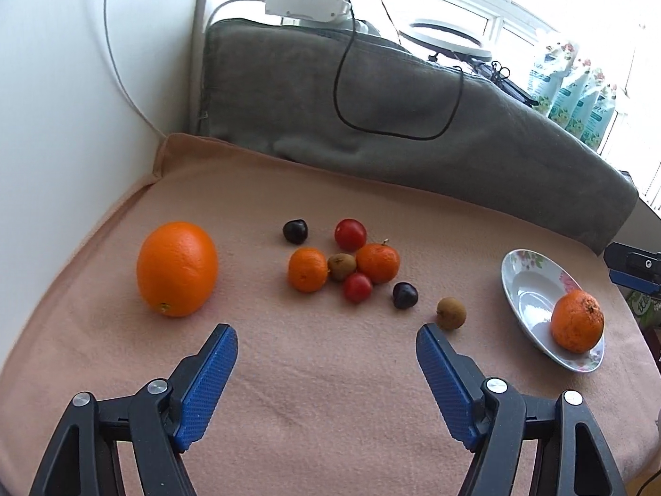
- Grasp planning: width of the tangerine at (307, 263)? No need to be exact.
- 3 cm
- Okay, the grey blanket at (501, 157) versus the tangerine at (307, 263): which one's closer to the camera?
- the tangerine
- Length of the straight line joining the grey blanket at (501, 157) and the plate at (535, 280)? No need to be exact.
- 17 cm
